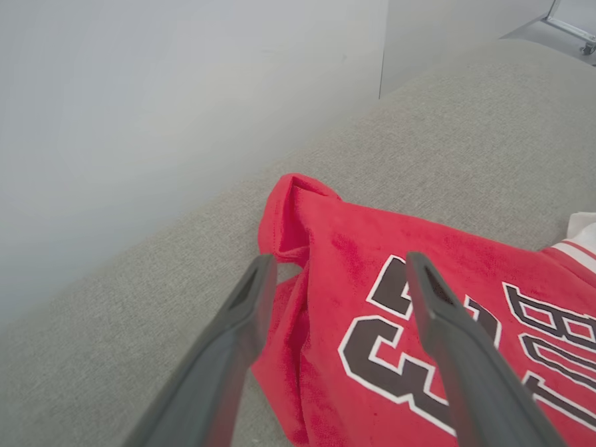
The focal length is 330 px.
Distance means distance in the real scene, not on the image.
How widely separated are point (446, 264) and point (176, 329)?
0.680 ft

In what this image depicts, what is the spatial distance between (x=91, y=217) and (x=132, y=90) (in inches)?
6.66

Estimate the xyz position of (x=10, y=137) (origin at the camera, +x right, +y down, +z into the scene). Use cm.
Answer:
(-26.0, -7.8, 32.0)

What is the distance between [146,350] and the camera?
255mm

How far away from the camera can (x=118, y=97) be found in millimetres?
355

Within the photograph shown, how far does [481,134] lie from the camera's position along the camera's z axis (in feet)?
1.111

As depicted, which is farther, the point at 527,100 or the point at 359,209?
the point at 527,100

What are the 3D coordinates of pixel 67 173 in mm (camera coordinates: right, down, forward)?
(-244, -53, 377)

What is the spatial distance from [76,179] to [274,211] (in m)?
0.254

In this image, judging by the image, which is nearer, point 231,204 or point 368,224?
point 368,224

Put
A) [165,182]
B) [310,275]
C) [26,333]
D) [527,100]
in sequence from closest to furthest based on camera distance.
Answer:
[310,275]
[26,333]
[527,100]
[165,182]

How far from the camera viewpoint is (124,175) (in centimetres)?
42.0

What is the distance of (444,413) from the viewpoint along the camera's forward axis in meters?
0.161

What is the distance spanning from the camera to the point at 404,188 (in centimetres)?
30.5

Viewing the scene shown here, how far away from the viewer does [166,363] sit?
247 millimetres

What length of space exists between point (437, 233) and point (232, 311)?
0.207 m

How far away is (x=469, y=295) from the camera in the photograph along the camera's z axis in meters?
0.210

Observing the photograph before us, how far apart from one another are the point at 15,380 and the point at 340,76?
1.782 ft

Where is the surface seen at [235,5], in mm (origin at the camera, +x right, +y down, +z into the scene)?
(-70, -244, 363)

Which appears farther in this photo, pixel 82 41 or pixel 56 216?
pixel 56 216

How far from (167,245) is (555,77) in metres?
0.532

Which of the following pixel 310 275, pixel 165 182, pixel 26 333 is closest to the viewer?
pixel 310 275

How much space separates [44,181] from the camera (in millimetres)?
366
